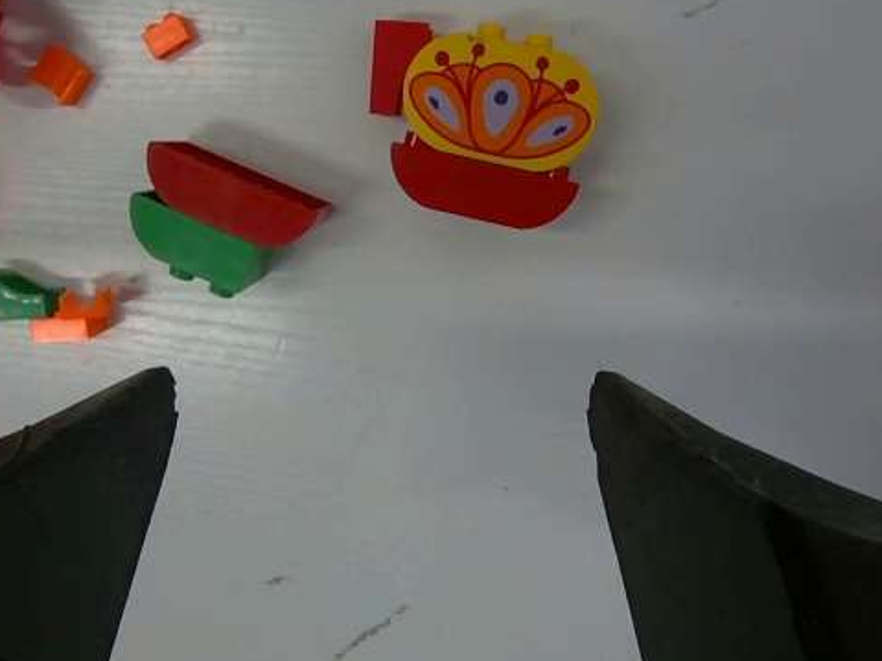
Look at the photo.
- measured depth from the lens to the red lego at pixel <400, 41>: 24.7 cm
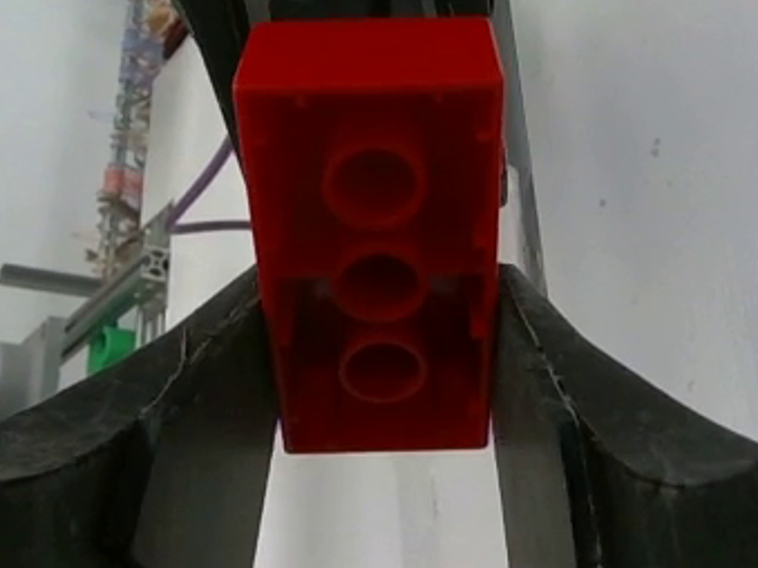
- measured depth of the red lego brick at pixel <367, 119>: 10.8 cm
